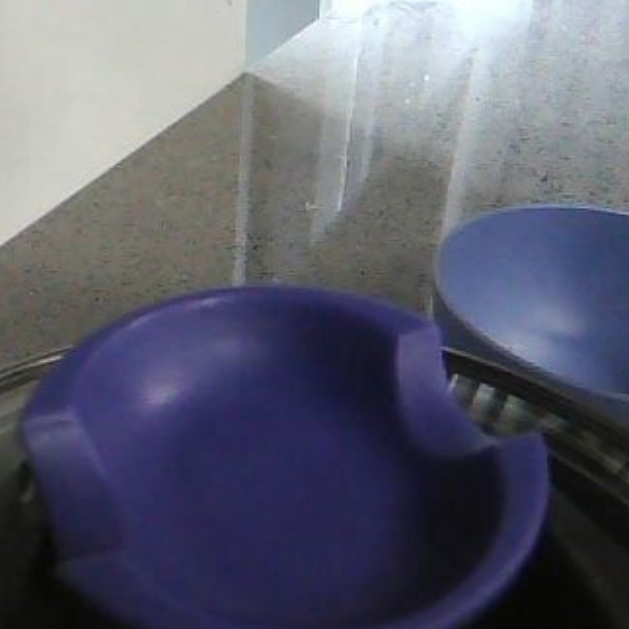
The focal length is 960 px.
Q: Is the light blue bowl at (626, 310) less than 200 millimeters from the gripper's fingertips? (Y/N)
A: N
